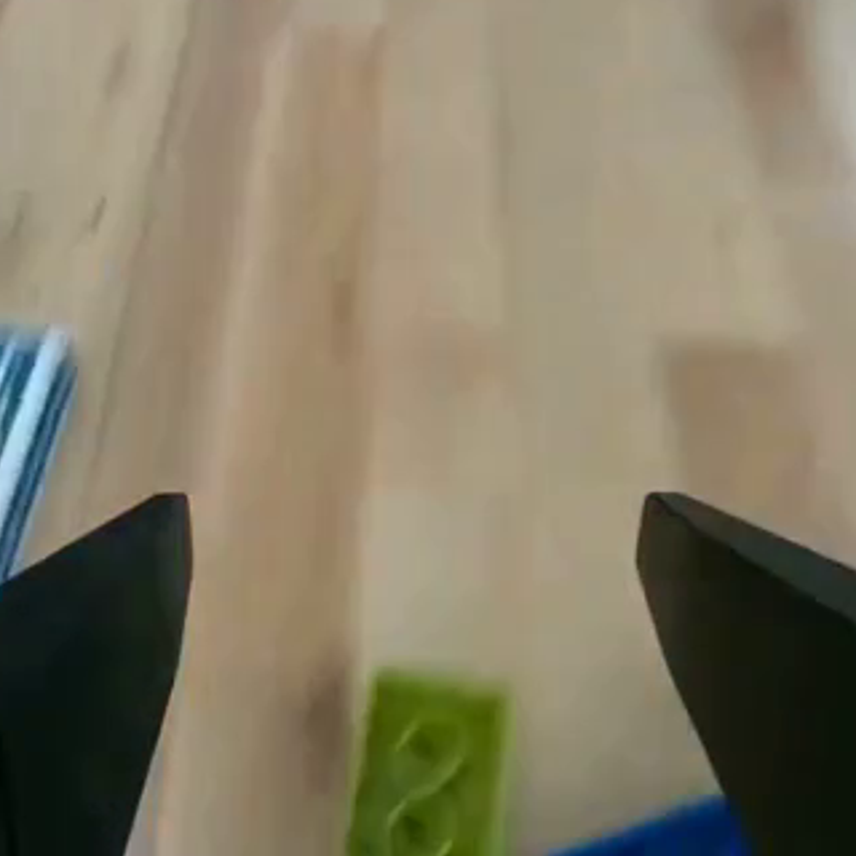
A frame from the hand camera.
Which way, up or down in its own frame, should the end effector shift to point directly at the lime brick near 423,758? down
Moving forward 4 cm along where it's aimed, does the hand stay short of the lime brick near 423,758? yes
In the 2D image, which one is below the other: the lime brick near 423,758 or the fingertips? the lime brick near 423,758
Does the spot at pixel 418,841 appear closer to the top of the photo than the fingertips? no
